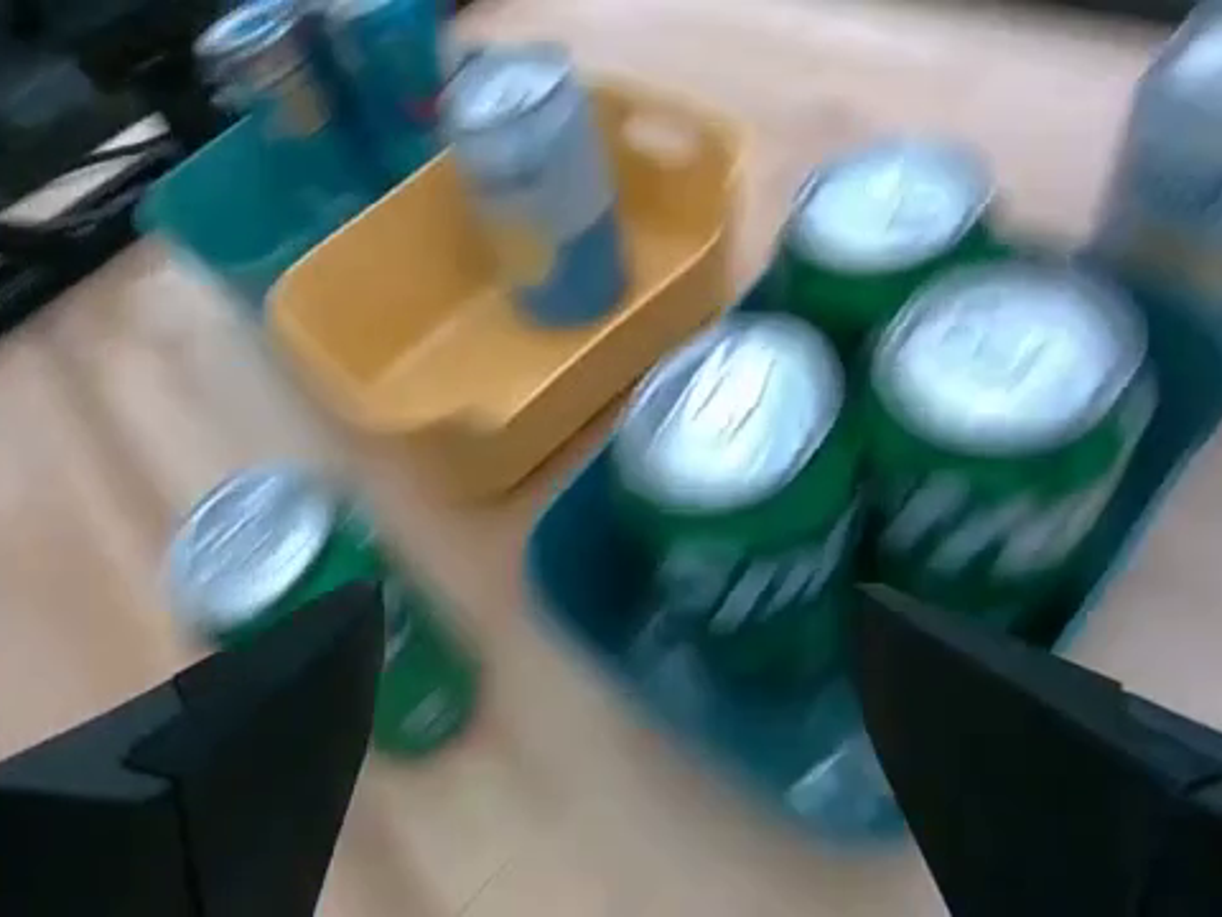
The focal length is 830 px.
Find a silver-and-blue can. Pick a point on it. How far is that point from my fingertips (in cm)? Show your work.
Where the fingertips would meet: at (621, 602), depth ~ 10.9 cm
Silver-and-blue can: at (518, 113), depth ~ 33.1 cm
Forward = object depth - fingertip depth = 33.1 - 10.9 = 22.2 cm
Right of the fingertips ~ -2.0 cm
Down from the fingertips ~ -15.9 cm
Distance = sqrt(forward**2 + right**2 + down**2) = sqrt(22.2**2 + (-2.0)**2 + (-15.9)**2) = 27.4 cm
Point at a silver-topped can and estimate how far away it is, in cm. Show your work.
Pixel: (1009, 403)
Edges: (871, 373), (1114, 490)
Span in the image = sqrt((1114 - 871)**2 + (490 - 373)**2) = 270 px
True span ~ 6.7 cm
Depth = focal length * true span / span in the image = 830 * 6.7 / 270 = 20.6 cm
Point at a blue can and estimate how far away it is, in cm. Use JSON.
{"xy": [250, 49], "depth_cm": 42.9}
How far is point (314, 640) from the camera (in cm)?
8.4
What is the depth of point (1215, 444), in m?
0.298
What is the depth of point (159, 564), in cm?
41.8
